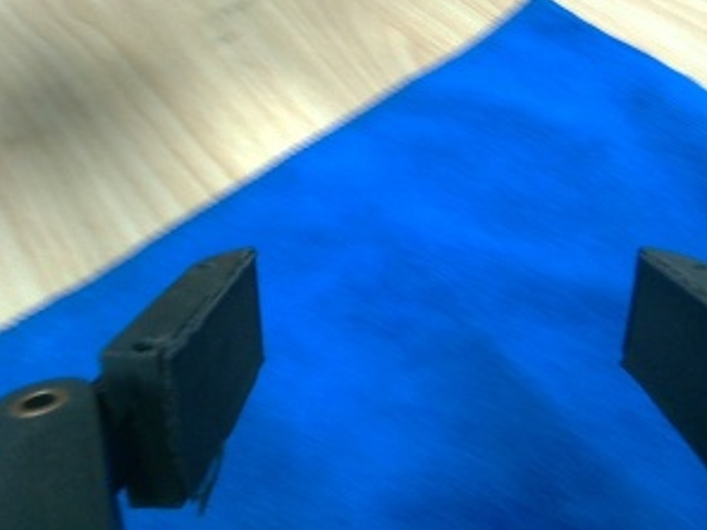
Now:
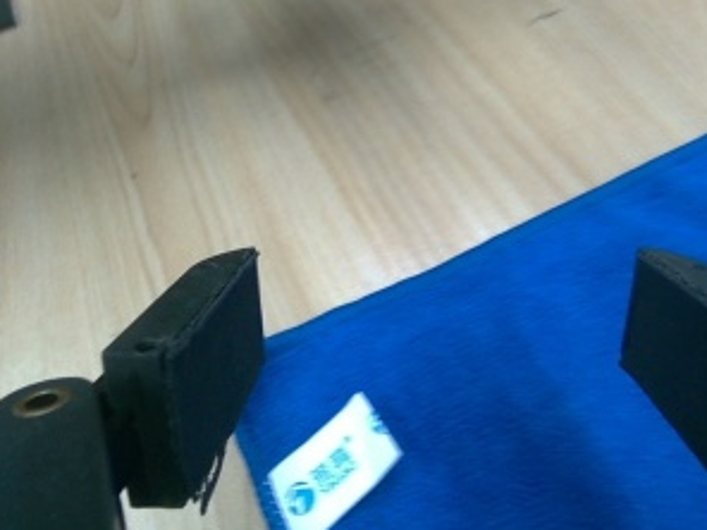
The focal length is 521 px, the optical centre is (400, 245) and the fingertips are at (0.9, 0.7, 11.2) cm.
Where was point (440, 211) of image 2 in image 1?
[103, 227]
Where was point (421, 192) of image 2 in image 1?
[88, 214]
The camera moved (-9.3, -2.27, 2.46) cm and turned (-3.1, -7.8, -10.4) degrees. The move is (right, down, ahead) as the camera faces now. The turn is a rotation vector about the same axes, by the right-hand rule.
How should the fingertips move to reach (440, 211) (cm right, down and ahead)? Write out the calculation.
Same point in image 1: (103, 227)
Lens distortion: small
With the camera's turn undone = (103, 227) rotated by (3.1, 7.8, 10.4) degrees = (199, 157)
Parallax in x = 199 - 440 = -241 px
Pixels from centre = 199 - 400 = -201 px
Depth = (focal length * move right - pixels from centre * move ahead) / parallax = (521 * (-9.3) - (-201) * 2.46) / (-241) = (-4845.3 - (-494.46)) / (-241) = -4350.84 / (-241) = 18.1 cm
Right of the camera = (x - centre x) * depth / focal length = (440 - 400) * 18.1 / 521 = 1.4 cm
Down from the camera = (y - centre y) * depth / focal length = (211 - 245) * 18.1 / 521 = -1.2 cm
Offset = (right, down, depth) - fingertips = (1.4, -1.2, 18.1) - (0.9, 0.7, 11.2) = (0.5, -1.9, 6.9) cm
Between the fingers? no
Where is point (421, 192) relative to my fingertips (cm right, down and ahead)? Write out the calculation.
Same point in image 1: (88, 214)
Lens distortion: small
With the camera's turn undone = (88, 214) rotated by (3.1, 7.8, 10.4) degrees = (188, 142)
Parallax in x = 188 - 421 = -233 px
Pixels from centre = 188 - 400 = -212 px
Depth = (focal length * move right - pixels from centre * move ahead) / parallax = (521 * (-9.3) - (-212) * 2.46) / (-233) = (-4845.3 - (-521.52)) / (-233) = -4323.78 / (-233) = 18.6 cm
Right of the camera = (x - centre x) * depth / focal length = (421 - 400) * 18.6 / 521 = 0.7 cm
Down from the camera = (y - centre y) * depth / focal length = (192 - 245) * 18.6 / 521 = -1.9 cm
Offset = (right, down, depth) - fingertips = (0.7, -1.9, 18.6) - (0.9, 0.7, 11.2) = (-0.2, -2.6, 7.4) cm
Between the fingers? no
